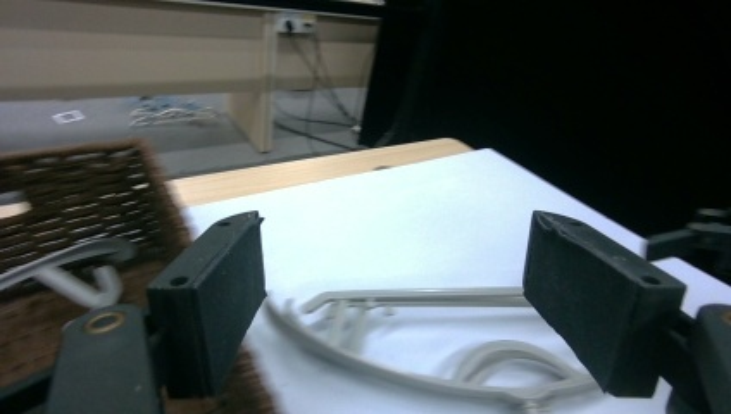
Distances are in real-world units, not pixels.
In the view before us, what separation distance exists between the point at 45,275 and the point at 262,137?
1603mm

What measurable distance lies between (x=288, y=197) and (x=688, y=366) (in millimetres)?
459

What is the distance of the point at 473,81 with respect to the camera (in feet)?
4.36

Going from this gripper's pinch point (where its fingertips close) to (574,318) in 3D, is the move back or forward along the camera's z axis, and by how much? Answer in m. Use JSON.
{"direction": "back", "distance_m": 0.031}

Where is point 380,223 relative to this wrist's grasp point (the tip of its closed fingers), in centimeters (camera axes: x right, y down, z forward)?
(0.9, 1.3, 36.8)

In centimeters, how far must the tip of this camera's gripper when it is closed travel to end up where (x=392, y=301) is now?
24.7

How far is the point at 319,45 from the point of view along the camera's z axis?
1719 mm

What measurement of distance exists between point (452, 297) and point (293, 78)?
161.0 cm

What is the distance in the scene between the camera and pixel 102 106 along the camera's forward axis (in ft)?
6.52

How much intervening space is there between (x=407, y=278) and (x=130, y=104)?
2.23 meters

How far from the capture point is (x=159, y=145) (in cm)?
176.3

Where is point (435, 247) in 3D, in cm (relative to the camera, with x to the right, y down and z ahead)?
(8.6, 4.9, 46.2)

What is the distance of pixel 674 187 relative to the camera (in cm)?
87.5

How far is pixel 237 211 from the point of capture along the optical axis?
0.45 meters

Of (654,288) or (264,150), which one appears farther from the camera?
(264,150)

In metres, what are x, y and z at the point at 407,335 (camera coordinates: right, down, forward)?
(0.039, 0.119, 0.347)

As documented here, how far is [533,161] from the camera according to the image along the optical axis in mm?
1176

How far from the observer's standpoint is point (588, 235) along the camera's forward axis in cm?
8.5

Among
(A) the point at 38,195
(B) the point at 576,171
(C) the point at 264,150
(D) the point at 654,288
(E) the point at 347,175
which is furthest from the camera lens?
(C) the point at 264,150

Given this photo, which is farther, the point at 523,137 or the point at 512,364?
the point at 523,137

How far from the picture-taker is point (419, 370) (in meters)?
0.32

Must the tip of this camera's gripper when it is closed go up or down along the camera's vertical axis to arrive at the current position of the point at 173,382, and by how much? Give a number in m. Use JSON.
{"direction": "down", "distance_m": 0.025}

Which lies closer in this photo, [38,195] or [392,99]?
[38,195]

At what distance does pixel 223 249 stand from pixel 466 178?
58.9cm

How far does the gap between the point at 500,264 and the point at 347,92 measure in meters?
1.65

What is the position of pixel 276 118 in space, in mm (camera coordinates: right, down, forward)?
(-528, -529, 2216)

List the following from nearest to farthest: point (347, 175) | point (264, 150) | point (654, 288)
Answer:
1. point (654, 288)
2. point (347, 175)
3. point (264, 150)
